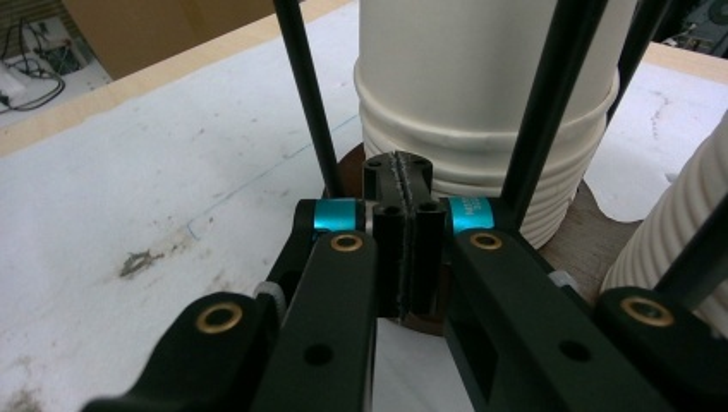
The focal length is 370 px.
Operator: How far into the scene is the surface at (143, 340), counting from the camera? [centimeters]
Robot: That's 13.2 cm.
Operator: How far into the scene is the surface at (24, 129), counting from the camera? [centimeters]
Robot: That's 25.8 cm.
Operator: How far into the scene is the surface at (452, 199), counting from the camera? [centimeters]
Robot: That's 7.7 cm.
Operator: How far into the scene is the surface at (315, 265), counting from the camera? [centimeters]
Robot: That's 5.9 cm.
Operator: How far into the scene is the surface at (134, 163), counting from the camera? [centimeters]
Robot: That's 20.1 cm.
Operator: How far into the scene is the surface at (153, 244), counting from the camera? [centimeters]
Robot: That's 16.2 cm.
